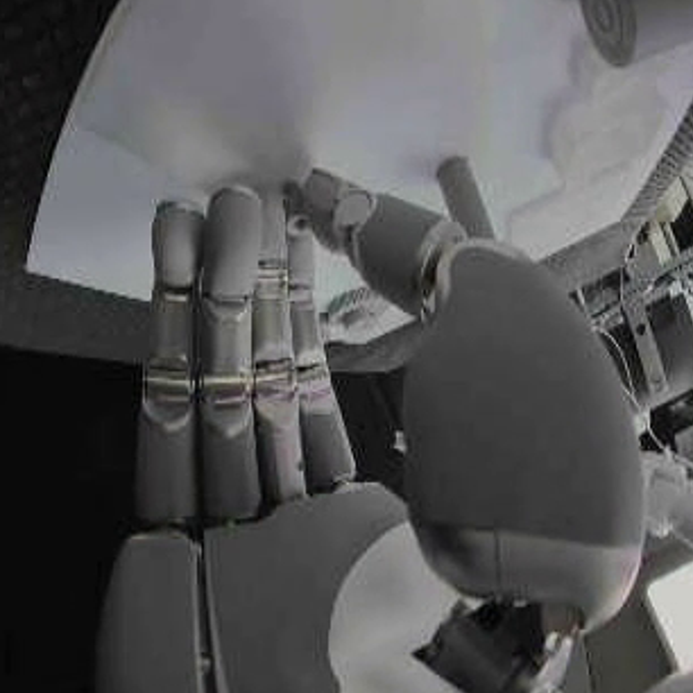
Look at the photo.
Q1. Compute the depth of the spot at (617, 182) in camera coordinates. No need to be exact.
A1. 0.18 metres

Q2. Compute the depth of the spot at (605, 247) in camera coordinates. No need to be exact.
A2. 0.36 metres

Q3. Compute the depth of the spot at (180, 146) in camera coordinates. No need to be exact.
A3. 0.09 metres

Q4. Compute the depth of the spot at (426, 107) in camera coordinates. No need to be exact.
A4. 0.10 metres

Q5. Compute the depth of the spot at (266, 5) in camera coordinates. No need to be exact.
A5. 0.06 metres

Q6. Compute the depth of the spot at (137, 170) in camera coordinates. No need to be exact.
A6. 0.09 metres

